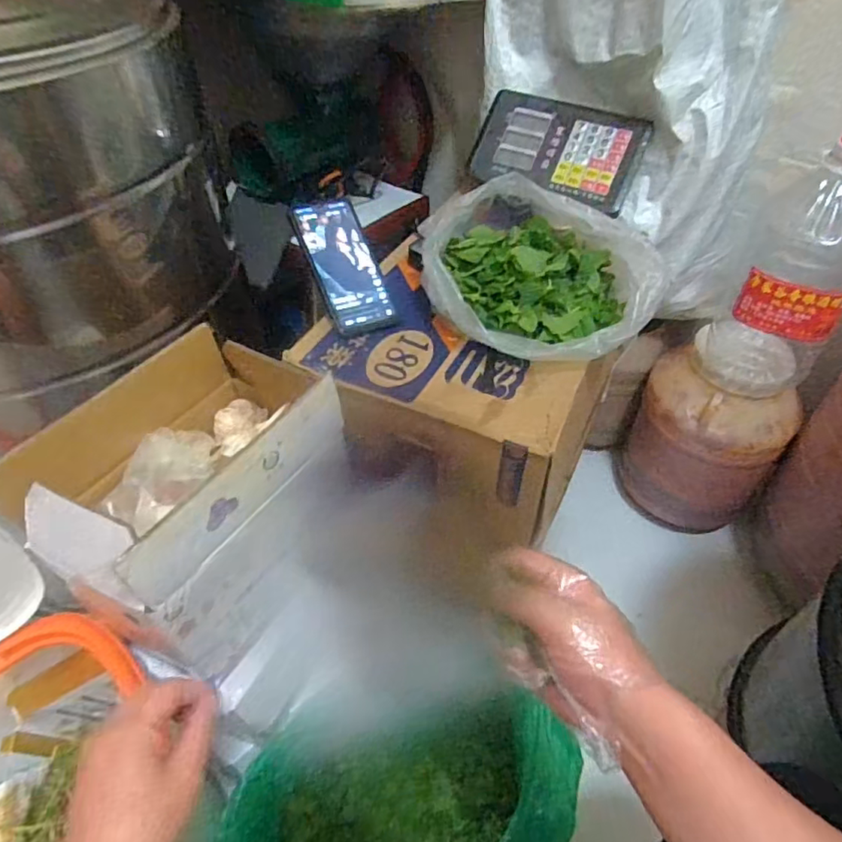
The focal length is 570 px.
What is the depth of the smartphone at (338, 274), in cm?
65.0
